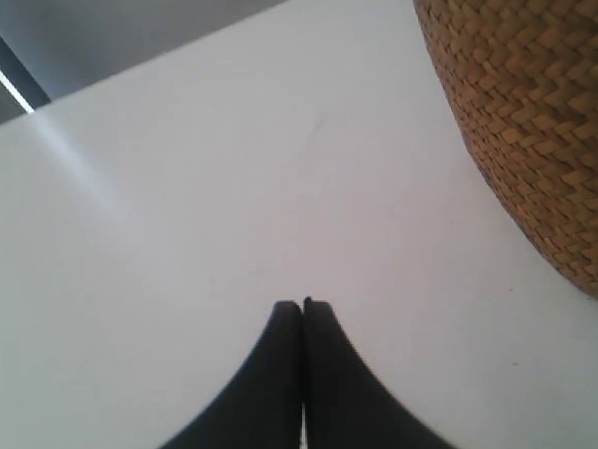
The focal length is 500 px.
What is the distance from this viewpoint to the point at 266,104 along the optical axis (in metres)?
0.499

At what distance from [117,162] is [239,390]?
486 millimetres

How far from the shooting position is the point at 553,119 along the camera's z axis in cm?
16.7

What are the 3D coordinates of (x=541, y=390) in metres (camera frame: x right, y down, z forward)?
(0.106, 0.072, 0.226)

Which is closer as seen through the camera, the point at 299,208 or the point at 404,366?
the point at 404,366

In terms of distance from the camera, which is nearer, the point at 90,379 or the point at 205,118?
the point at 90,379

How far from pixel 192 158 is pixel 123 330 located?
189 mm

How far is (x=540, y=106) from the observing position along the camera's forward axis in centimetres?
16.7

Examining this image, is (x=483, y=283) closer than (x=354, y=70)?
Yes

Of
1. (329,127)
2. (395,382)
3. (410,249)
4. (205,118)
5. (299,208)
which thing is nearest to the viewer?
(395,382)

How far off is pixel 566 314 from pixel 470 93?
12.4 centimetres

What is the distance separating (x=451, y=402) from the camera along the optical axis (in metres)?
0.235

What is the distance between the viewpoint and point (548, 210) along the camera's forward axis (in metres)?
0.207

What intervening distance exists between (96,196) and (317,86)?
0.786 feet

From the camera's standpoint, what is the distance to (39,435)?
30.1 cm

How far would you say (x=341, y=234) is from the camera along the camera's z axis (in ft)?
1.093

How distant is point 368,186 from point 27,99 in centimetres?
86.9

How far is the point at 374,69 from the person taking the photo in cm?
47.4

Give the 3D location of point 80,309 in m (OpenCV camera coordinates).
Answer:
(-0.159, 0.062, 0.369)

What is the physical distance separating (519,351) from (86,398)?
9.67 inches

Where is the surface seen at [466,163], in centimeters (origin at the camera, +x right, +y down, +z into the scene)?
(11.3, -4.1, 34.0)

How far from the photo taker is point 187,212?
41.1 centimetres

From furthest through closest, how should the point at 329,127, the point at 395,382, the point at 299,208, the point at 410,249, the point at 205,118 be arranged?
the point at 205,118, the point at 329,127, the point at 299,208, the point at 410,249, the point at 395,382
